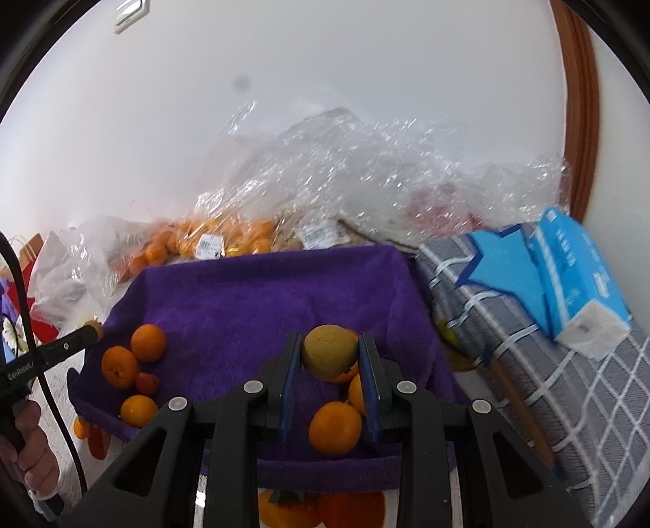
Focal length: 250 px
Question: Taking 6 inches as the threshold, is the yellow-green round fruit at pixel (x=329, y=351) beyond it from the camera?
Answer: no

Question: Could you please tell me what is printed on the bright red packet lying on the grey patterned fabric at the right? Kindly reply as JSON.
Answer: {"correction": "The packet lying on the grey patterned fabric is blue and white, not bright red."}

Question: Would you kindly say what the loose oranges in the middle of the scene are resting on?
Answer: They are resting on a purple cloth that looks like a towel.

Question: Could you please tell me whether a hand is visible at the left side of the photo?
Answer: Yes, part of a hand can be seen at the left side.

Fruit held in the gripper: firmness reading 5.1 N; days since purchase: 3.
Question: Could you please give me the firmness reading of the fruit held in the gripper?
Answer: The firmness reading of the held fruit is 5.1 N.

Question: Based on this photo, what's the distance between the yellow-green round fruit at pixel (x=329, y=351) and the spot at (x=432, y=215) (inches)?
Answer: 10.0 inches

